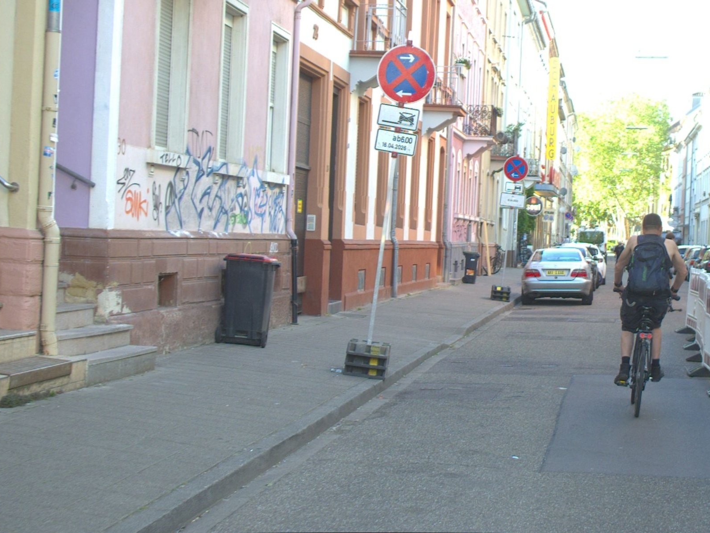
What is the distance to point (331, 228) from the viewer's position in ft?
79.0

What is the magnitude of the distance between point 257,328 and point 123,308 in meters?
3.63

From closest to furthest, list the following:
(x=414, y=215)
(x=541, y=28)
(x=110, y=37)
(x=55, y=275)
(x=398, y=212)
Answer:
(x=55, y=275)
(x=110, y=37)
(x=398, y=212)
(x=414, y=215)
(x=541, y=28)

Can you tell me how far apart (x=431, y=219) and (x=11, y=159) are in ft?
82.3

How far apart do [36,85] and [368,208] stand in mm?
16805

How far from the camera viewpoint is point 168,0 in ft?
49.2

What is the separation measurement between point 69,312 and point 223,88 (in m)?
5.29

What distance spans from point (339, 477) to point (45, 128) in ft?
13.3

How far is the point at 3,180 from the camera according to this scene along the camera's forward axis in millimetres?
11991

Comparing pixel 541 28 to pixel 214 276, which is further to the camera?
pixel 541 28

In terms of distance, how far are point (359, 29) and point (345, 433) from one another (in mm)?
14594

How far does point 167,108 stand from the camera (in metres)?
15.3

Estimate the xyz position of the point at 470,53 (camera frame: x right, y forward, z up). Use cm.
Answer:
(330, 4350, 606)

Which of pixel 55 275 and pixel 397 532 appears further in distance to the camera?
pixel 55 275

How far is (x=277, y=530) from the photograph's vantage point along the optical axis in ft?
25.5

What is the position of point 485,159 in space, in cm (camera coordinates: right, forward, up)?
(421, 4914, 344)

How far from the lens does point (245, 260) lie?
1738 centimetres

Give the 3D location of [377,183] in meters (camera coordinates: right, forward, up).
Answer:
(0.43, 28.54, 1.54)

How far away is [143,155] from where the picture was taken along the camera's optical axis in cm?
1450

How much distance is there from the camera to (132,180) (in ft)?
46.5

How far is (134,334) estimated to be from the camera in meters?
13.8

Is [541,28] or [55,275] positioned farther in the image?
[541,28]

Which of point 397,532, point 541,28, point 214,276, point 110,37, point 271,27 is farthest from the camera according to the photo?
point 541,28
